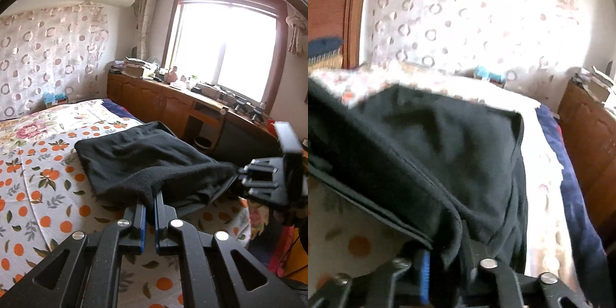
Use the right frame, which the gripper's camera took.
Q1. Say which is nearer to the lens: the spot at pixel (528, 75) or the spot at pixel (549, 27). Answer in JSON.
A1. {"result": "spot at pixel (549, 27)"}

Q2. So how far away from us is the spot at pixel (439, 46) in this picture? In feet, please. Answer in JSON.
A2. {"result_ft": 6.6}

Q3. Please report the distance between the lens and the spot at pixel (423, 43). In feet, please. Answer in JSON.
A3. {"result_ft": 6.5}

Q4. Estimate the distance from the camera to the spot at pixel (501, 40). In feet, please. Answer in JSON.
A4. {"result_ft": 6.1}

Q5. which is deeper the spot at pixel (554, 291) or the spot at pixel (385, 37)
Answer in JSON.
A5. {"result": "spot at pixel (385, 37)"}

